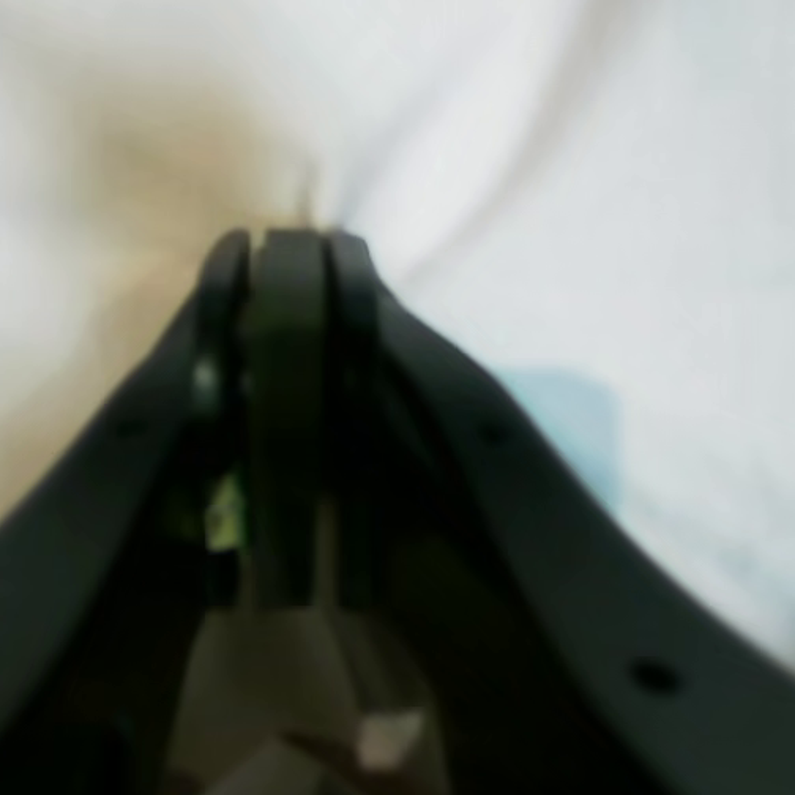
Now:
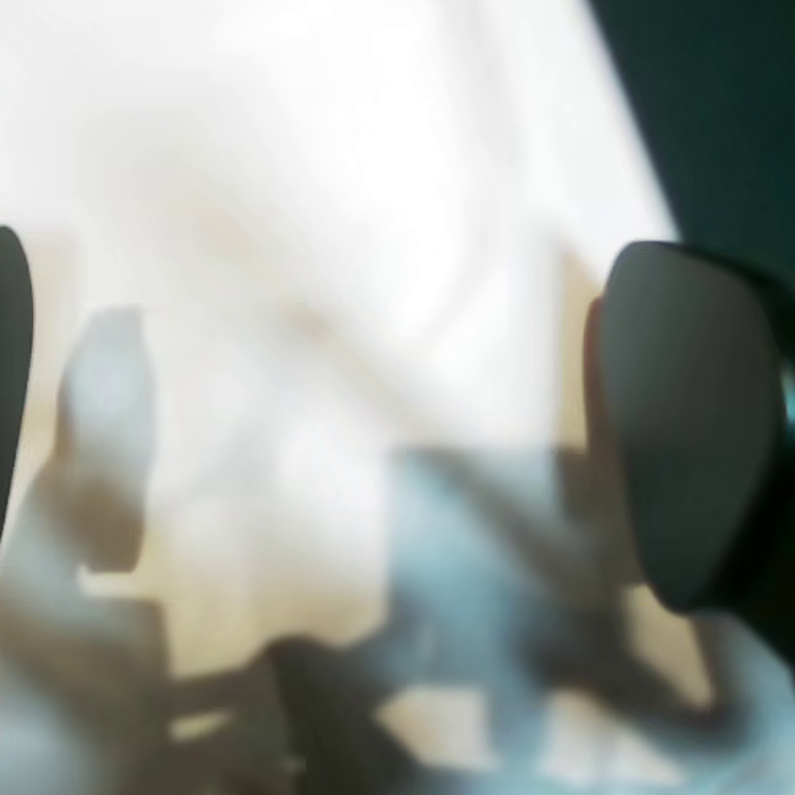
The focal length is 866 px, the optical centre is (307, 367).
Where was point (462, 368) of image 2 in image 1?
[687, 128]
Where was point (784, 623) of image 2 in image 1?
on the gripper
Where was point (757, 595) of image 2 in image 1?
on the gripper
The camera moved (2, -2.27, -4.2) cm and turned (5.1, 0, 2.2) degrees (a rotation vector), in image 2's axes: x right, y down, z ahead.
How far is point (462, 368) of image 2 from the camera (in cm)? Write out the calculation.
Same point in image 1: (687, 128)
Lens distortion: small
Without the rotation = (687, 128) rotated by (-5.1, 0, -2.2) degrees = (671, 195)
Parallax in x = 671 - 462 = 209 px
Pixels from centre = 671 - 307 = 364 px
Depth = (focal length * move right - pixels from centre * move ahead) / parallax = (866 * 2 - 364 * (-4.2)) / 209 = (1732 - (-1528.8)) / 209 = 3260.8 / 209 = 15.6 cm
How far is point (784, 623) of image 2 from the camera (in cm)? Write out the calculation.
Same point in image 1: it moves with the camera, so can't triangulate
Depth ≈ 6.9 cm
